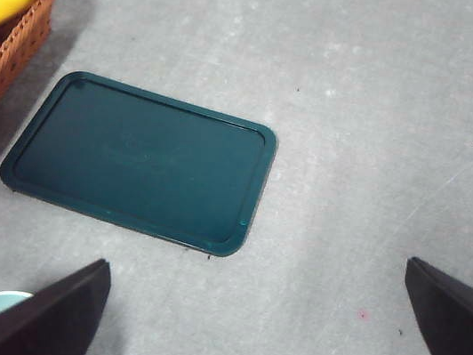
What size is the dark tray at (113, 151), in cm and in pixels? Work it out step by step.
Physical size ~ 26.8 cm
Edge pixels: (28, 124), (258, 196)
Size in pixels = sqrt((258 - 28)**2 + (196 - 124)**2) = 241 px
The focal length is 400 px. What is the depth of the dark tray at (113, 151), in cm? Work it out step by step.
Distance from the camera = focal length * physical size / size in pixels = 400 * 26.8 / 241 = 44.5 cm
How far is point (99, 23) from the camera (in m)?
0.532
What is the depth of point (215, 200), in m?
0.426
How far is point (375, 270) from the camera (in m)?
0.408
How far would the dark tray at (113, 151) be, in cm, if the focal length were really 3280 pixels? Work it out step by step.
Distance from the camera = focal length * physical size / size in pixels = 3280 * 26.8 / 241 = 364.7 cm
